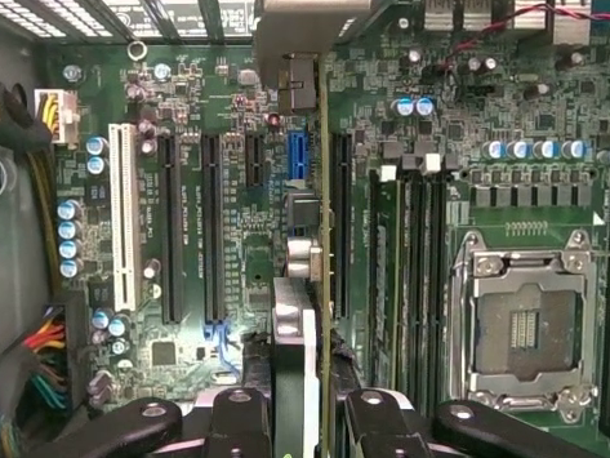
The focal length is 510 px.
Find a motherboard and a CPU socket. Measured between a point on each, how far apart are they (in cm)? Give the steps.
Motherboard: pixel (506, 194), depth ≈ 24.6 cm
CPU socket: pixel (528, 323), depth ≈ 25.6 cm
Gap in the image plane ≈ 6.7 cm
Depth gap = 25.6 − 24.6 = 1.0 cm
Distance = √(gap in the image plane² + depth gap²) = √(6.7² + 1.0²) = 6.8 cm
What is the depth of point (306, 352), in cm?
12.8
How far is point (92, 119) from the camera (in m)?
0.24
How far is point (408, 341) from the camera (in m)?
0.25
